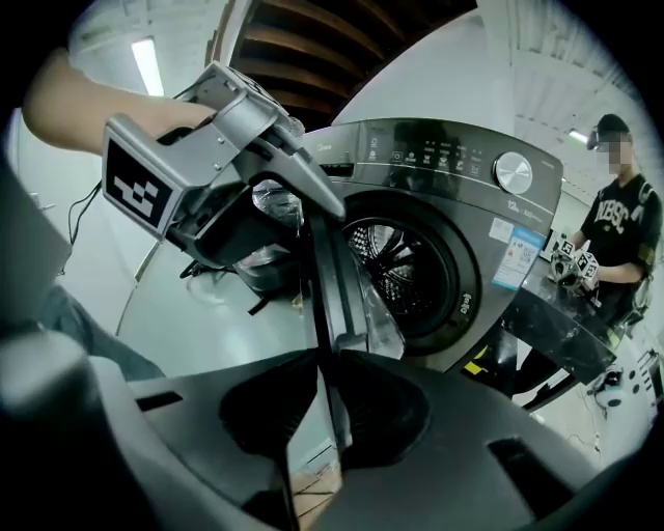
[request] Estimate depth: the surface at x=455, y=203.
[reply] That's 21.1 cm.
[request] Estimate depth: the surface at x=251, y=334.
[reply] That's 79.3 cm.
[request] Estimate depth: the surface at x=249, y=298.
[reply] That's 101.3 cm.
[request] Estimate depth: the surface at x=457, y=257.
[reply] That's 25.3 cm.
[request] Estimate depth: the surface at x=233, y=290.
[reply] That's 107.0 cm.
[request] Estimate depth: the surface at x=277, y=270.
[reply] That's 96.5 cm.
